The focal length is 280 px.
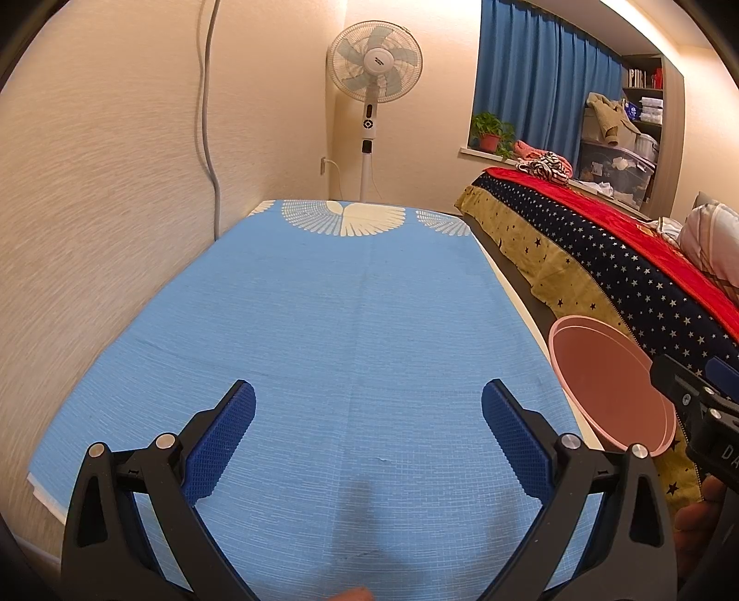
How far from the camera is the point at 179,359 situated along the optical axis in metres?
0.214

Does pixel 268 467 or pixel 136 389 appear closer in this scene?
pixel 268 467

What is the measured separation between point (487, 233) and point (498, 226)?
85mm

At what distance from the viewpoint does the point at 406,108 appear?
130.8cm

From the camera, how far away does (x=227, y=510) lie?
122 mm

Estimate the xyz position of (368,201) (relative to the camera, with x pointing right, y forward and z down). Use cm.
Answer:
(-0.5, 162.2, -59.7)

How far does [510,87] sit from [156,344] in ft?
8.686

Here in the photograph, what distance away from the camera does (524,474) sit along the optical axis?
6.8 centimetres

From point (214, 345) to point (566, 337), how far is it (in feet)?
1.484

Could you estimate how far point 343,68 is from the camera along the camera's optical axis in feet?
3.127

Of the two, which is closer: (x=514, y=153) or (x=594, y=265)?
(x=594, y=265)

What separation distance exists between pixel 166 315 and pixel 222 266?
0.119 meters

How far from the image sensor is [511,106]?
5.647ft

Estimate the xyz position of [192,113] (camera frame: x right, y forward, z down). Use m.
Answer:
(-0.249, 0.276, -0.265)

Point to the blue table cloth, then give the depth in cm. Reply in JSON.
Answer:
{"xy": [346, 323], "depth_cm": 29.0}

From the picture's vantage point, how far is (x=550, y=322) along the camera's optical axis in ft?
1.871

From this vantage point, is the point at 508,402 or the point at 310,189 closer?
the point at 508,402

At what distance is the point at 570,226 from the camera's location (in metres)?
0.512
